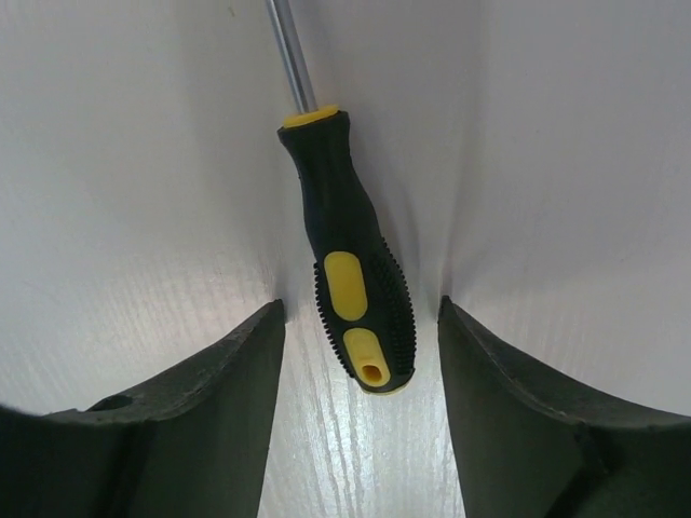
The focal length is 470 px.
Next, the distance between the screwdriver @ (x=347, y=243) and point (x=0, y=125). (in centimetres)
I get 10.3 cm.

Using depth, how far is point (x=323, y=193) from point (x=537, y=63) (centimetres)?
Around 6.5 cm.

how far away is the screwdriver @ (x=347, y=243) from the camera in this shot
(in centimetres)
Close to 12.4 cm.

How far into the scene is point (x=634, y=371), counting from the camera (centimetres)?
I'd say 17.0 cm.

